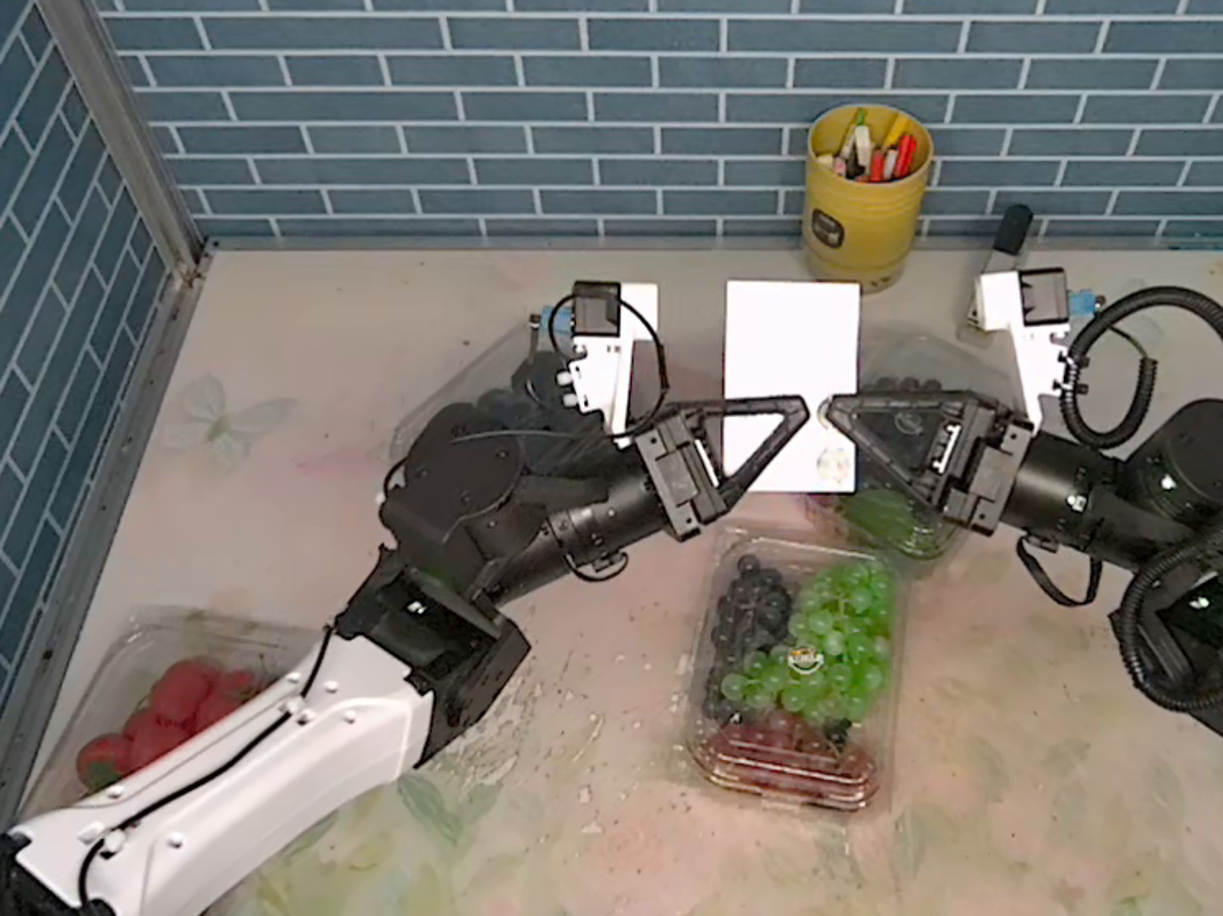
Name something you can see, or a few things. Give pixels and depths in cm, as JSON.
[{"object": "clear box of mixed grapes", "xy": [800, 642], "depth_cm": 87.3}, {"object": "yellow pen cup", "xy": [865, 181], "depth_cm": 109.9}]
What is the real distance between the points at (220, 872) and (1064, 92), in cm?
95.1
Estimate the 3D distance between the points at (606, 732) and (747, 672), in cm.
12.5
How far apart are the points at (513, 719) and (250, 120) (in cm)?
62.6
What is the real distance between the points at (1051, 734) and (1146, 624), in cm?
32.6
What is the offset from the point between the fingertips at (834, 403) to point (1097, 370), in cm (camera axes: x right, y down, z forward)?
14.7, -1.9, -0.7
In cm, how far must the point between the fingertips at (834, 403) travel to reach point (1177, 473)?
18.9
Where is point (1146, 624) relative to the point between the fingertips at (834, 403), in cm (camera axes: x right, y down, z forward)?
15.5, 11.2, -6.3
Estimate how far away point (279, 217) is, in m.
1.257
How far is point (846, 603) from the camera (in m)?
0.903
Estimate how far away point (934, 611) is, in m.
0.975
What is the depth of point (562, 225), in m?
1.266
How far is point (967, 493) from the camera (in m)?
0.636
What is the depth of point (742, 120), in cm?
116.0
